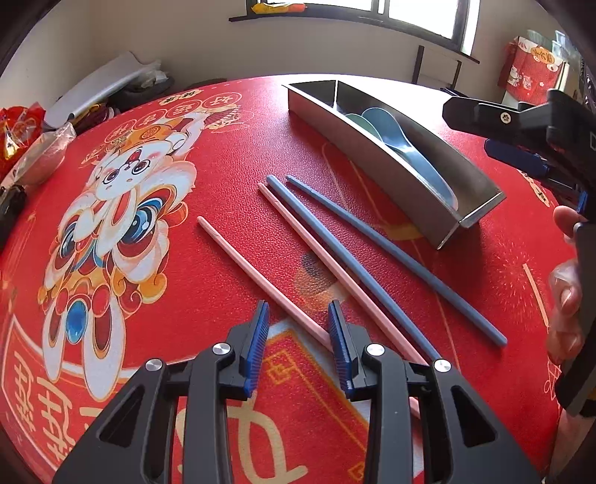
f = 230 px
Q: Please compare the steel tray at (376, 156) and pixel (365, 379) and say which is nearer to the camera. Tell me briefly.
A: pixel (365, 379)
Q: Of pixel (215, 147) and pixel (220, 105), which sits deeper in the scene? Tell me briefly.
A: Probably pixel (220, 105).
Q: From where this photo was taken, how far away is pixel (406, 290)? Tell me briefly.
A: Roughly 13.7 cm.
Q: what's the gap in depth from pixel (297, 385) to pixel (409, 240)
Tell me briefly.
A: Just about 5.2 cm.
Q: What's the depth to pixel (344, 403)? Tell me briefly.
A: 10.1 cm or so.
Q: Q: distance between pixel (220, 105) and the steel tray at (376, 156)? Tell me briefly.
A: The distance is about 28.5 cm.
